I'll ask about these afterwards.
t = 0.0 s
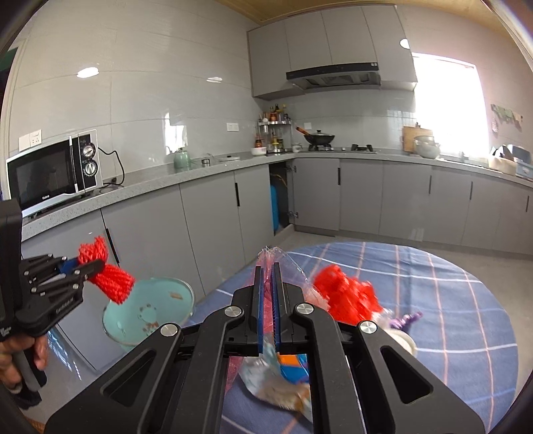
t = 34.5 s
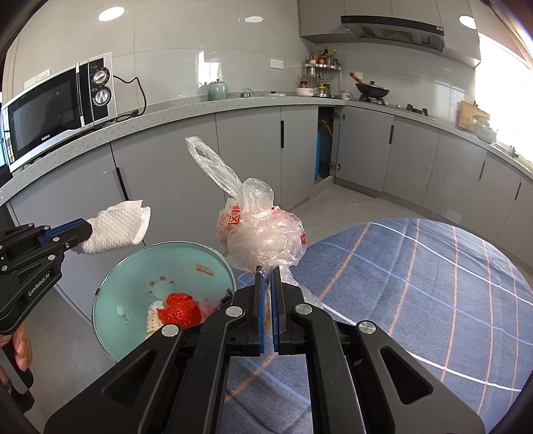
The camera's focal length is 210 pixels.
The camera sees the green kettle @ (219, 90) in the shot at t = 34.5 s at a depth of 110 centimetres.
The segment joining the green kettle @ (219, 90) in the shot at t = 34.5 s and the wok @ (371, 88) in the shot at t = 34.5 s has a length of 125 centimetres.
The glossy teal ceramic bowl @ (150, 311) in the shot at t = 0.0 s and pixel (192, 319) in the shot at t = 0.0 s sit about 25 centimetres from each other.
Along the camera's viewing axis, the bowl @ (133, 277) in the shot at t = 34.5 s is 30 centimetres out.
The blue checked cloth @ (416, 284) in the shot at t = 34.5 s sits 21 centimetres from the camera.
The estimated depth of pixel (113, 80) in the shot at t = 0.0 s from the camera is 86 centimetres.
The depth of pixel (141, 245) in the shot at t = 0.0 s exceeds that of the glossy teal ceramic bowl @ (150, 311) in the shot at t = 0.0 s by 32 centimetres.
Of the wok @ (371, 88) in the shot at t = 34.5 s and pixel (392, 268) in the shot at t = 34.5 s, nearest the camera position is pixel (392, 268) in the shot at t = 34.5 s.
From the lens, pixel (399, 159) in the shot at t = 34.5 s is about 131 centimetres away.
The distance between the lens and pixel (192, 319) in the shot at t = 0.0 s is 29 centimetres.
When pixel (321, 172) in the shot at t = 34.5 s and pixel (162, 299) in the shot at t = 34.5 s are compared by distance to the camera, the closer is pixel (162, 299) in the shot at t = 34.5 s.
